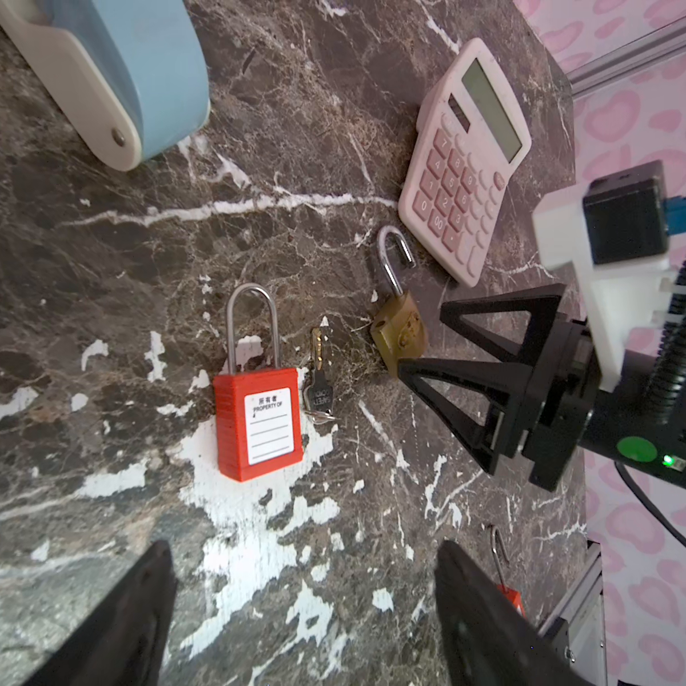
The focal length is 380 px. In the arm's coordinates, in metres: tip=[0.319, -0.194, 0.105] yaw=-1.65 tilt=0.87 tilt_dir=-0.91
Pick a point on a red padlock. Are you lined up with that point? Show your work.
Red padlock: at (260, 446)
Where the gripper would land if lowered straight down: (149, 481)
Error right in the picture ≈ 0.044 m
Error up in the picture ≈ 0.012 m
Picture right, in the arm's axes = (cos(yaw), sin(yaw)) = (cos(-1.65), sin(-1.65)) = (-0.079, -0.997)
Picture up, in the arm's axes = (-sin(yaw), cos(yaw)) = (0.997, -0.079)
Move = error right · picture right + error up · picture up = 0.044 · (-0.079, -0.997) + 0.012 · (0.997, -0.079) = (0.008, -0.045) m
Target = tip + move = (0.319, -0.194) + (0.008, -0.045) = (0.327, -0.239) m
Length of the move = √(0.008² + (-0.045)²) = 0.046 m
Lined up (within 0.02 m)? 0.046 ≥ 0.02, so no
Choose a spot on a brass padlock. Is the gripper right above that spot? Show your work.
Brass padlock: at (398, 332)
Where the gripper would land if lowered straight down: (149, 481)
Error right in the picture ≈ 0.156 m
Error up in the picture ≈ 0.069 m
Picture right, in the arm's axes = (cos(yaw), sin(yaw)) = (cos(-1.65), sin(-1.65)) = (-0.079, -0.997)
Picture up, in the arm's axes = (-sin(yaw), cos(yaw)) = (0.997, -0.079)
Move = error right · picture right + error up · picture up = 0.156 · (-0.079, -0.997) + 0.069 · (0.997, -0.079) = (0.056, -0.161) m
Target = tip + move = (0.319, -0.194) + (0.056, -0.161) = (0.375, -0.355) m
Length of the move = √(0.056² + (-0.161)²) = 0.170 m
Lined up (within 0.02 m)? 0.170 ≥ 0.02, so no
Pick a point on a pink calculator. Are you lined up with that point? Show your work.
Pink calculator: at (470, 124)
Where the gripper would land if lowered straight down: (149, 481)
Error right in the picture ≈ 0.241 m
Error up in the picture ≈ 0.233 m
Picture right, in the arm's axes = (cos(yaw), sin(yaw)) = (cos(-1.65), sin(-1.65)) = (-0.079, -0.997)
Picture up, in the arm's axes = (-sin(yaw), cos(yaw)) = (0.997, -0.079)
Move = error right · picture right + error up · picture up = 0.241 · (-0.079, -0.997) + 0.233 · (0.997, -0.079) = (0.213, -0.259) m
Target = tip + move = (0.319, -0.194) + (0.213, -0.259) = (0.532, -0.453) m
Length of the move = √(0.213² + (-0.259)²) = 0.335 m
Lined up (within 0.02 m)? 0.335 ≥ 0.02, so no
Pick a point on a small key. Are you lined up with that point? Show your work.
Small key: at (318, 394)
Where the gripper would land if lowered straight down: (149, 481)
Error right in the picture ≈ 0.097 m
Error up in the picture ≈ 0.032 m
Picture right, in the arm's axes = (cos(yaw), sin(yaw)) = (cos(-1.65), sin(-1.65)) = (-0.079, -0.997)
Picture up, in the arm's axes = (-sin(yaw), cos(yaw)) = (0.997, -0.079)
Move = error right · picture right + error up · picture up = 0.097 · (-0.079, -0.997) + 0.032 · (0.997, -0.079) = (0.024, -0.099) m
Target = tip + move = (0.319, -0.194) + (0.024, -0.099) = (0.343, -0.293) m
Length of the move = √(0.024² + (-0.099)²) = 0.102 m
Lined up (within 0.02 m)? 0.102 ≥ 0.02, so no
